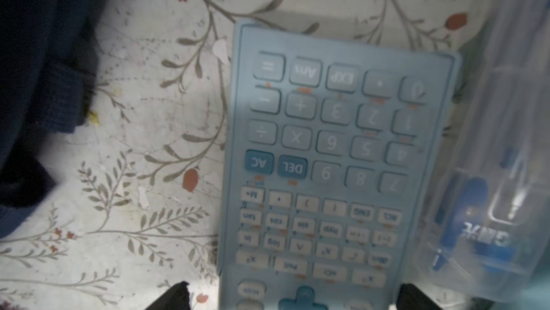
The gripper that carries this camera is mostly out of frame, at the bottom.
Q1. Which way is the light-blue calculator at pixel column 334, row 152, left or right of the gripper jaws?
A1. right

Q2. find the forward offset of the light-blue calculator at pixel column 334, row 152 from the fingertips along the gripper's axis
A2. about 0.5 inches

